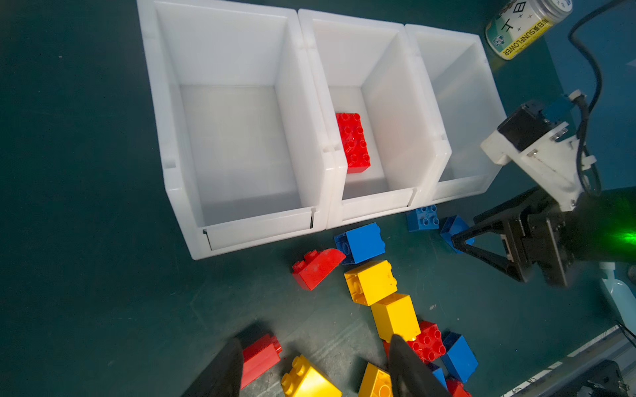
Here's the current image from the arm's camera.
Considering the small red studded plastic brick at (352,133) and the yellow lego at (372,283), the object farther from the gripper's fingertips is the small red studded plastic brick.
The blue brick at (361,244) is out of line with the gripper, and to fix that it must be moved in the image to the left.
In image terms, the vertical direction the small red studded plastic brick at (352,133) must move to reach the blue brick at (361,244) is down.
